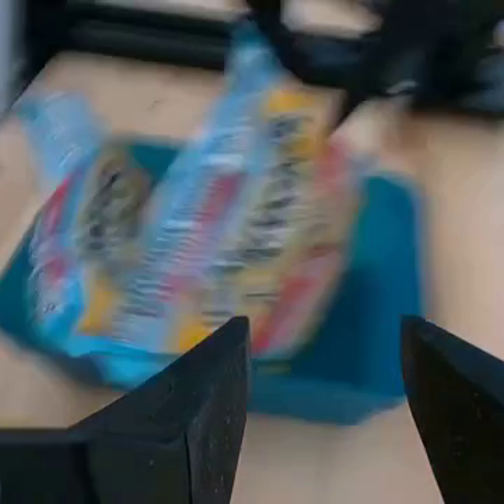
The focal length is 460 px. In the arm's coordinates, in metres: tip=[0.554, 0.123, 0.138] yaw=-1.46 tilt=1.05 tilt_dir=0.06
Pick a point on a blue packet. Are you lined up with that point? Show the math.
Blue packet: pixel (179, 240)
Where the gripper would land, going straight down: (285, 476)
Error right in the picture ~ -0.051 m
Error up in the picture ~ 0.068 m
Picture right, in the arm's axes = (cos(yaw), sin(yaw)) = (cos(-1.46), sin(-1.46)) = (0.111, -0.994)
Picture up, in the arm's axes = (-sin(yaw), cos(yaw)) = (0.994, 0.111)
Move = error right * picture right + error up * picture up = -0.051 * (0.111, -0.994) + 0.068 * (0.994, 0.111) = (0.062, 0.058) m
New position = tip + move = (0.554, 0.123) + (0.062, 0.058) = (0.616, 0.181) m
Length of the move = sqrt(0.062**2 + 0.058**2) = 0.085 m
Lined up (within 0.02 m)? 0.085 >= 0.02, so no
